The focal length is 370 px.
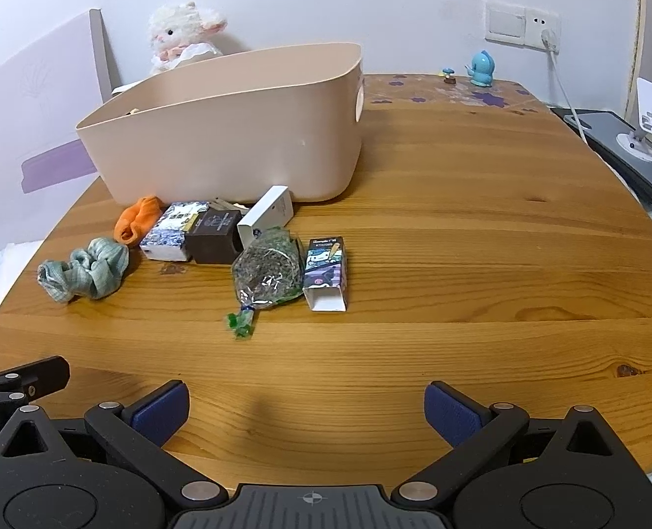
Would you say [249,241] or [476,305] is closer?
[476,305]

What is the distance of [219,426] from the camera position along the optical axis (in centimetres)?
19.3

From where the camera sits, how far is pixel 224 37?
642 millimetres

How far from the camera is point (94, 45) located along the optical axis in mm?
577

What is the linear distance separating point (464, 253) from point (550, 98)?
0.663 m

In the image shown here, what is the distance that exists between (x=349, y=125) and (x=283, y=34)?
495 millimetres

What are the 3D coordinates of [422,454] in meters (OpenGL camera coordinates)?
(0.052, -0.098, -0.170)

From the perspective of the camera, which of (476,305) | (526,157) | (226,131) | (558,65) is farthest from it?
(558,65)

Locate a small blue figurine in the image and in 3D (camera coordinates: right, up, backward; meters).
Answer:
[483,67], at (0.295, 0.378, -0.579)

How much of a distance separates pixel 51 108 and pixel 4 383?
33.52 inches

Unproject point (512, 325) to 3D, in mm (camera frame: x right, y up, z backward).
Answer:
(125, -38, -223)

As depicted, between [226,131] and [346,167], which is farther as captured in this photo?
[346,167]

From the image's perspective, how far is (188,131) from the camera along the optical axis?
0.285 metres

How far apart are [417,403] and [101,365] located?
0.224 metres

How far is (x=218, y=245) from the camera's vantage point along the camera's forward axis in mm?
283

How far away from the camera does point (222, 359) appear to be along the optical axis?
0.228 m

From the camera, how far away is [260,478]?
0.550ft

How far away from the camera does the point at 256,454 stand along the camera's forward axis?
17.9 cm
